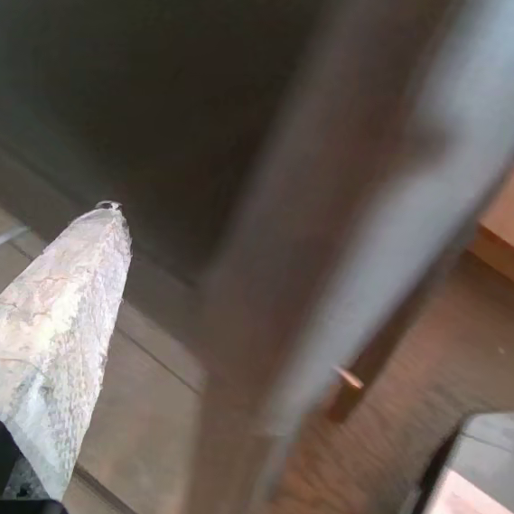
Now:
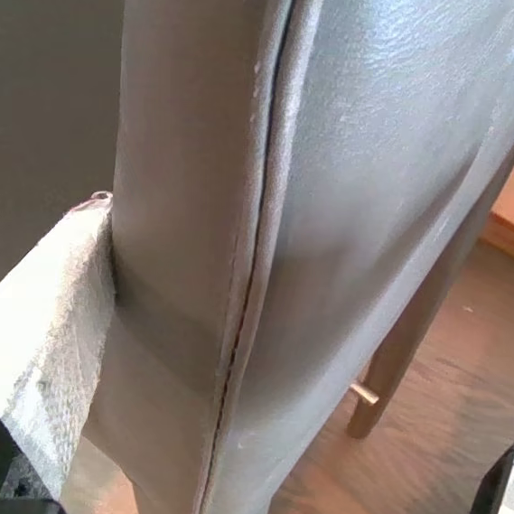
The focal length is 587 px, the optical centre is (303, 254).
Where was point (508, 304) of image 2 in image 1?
out of view
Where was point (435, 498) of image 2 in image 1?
out of view
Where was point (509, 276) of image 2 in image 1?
out of view
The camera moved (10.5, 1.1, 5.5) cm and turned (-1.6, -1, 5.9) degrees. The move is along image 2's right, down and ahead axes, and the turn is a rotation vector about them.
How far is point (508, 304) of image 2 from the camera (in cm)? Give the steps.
Same point in image 1: out of view, so can't triangulate
Depth ≈ 102.4 cm
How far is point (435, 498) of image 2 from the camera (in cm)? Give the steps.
Same point in image 1: out of view, so can't triangulate
Depth ≈ 75.5 cm
